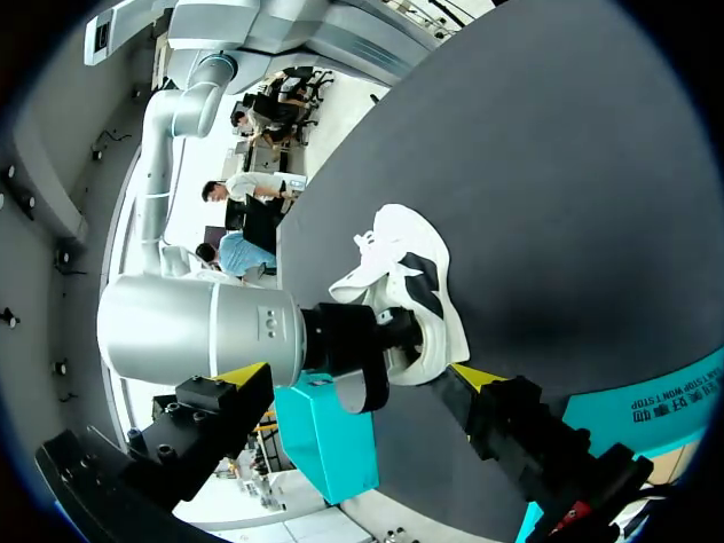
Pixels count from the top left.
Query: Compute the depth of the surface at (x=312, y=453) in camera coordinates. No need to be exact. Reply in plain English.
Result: Approximately 25 inches.
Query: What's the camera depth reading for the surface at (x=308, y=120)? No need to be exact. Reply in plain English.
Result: Roughly 117 inches from the viewpoint.
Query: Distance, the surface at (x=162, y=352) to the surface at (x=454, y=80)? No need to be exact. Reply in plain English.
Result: approx 22 inches
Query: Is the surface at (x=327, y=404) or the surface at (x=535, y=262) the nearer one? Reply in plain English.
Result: That would be the surface at (x=535, y=262).
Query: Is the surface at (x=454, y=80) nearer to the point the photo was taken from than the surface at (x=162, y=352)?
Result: no
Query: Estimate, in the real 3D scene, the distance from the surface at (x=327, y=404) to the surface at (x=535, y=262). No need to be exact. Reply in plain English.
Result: Estimated: 17 inches.
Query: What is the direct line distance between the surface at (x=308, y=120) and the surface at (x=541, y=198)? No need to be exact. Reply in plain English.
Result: I'd say 141 inches.
